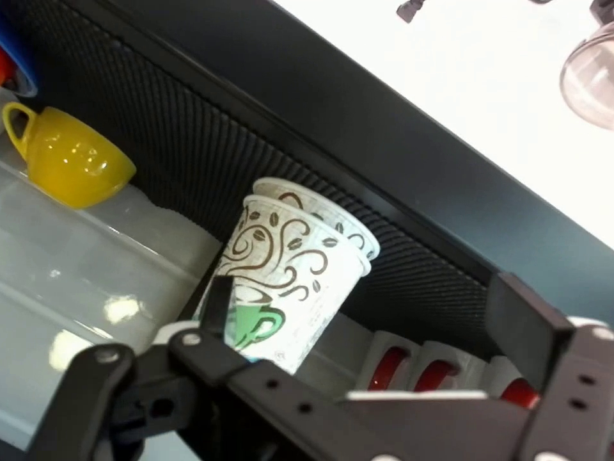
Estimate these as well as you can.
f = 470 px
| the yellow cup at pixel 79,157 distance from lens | 40 centimeters |
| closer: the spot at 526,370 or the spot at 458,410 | The spot at 458,410 |
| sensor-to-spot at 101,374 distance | 10 centimeters |
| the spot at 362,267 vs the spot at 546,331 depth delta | 13 centimeters |
